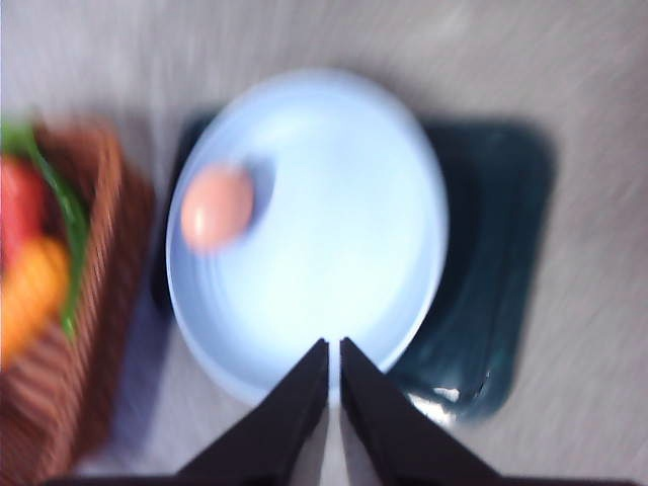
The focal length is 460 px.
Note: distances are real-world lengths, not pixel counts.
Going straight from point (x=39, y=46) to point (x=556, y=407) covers 57.6 centimetres.
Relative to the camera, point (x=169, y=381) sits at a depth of 35.0 centimetres.
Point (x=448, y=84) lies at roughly 26.0 centimetres from the camera.
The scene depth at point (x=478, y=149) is 24.5 centimetres.
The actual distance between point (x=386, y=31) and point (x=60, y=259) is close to 29.7 centimetres.
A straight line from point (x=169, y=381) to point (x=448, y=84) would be 28.7 centimetres long.
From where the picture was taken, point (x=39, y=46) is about 48.9 centimetres away.
